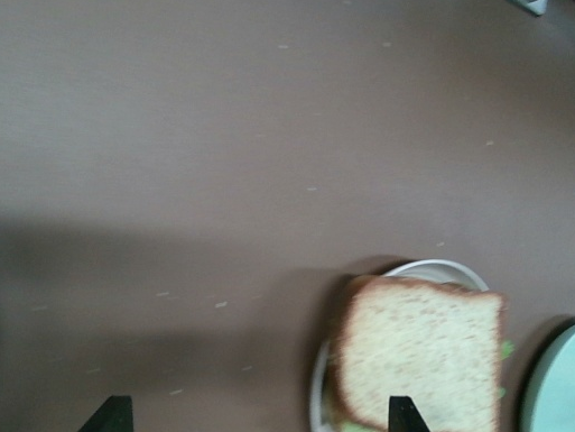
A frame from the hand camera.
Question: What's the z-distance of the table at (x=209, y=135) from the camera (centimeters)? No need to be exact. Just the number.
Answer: 28

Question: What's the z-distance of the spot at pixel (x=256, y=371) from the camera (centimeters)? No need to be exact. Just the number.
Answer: 31

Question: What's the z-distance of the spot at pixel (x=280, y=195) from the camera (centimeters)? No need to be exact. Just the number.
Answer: 30

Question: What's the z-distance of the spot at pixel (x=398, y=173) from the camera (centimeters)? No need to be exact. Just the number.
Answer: 35

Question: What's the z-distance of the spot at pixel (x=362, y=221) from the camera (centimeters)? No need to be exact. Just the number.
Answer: 34

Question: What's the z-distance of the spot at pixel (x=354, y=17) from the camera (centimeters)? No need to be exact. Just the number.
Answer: 32

